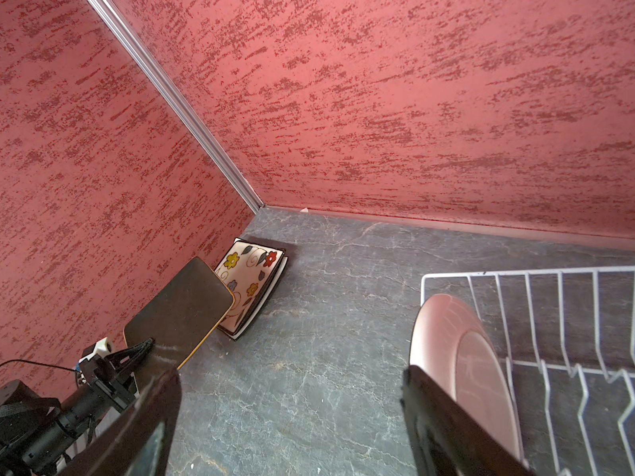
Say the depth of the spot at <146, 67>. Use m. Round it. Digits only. 0.62
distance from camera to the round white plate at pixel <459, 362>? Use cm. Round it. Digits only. 24
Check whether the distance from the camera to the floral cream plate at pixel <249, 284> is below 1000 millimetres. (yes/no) Yes
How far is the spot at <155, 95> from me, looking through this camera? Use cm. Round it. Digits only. 66
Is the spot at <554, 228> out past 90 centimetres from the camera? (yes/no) No
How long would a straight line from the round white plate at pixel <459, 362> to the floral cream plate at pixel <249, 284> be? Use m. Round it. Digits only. 0.47
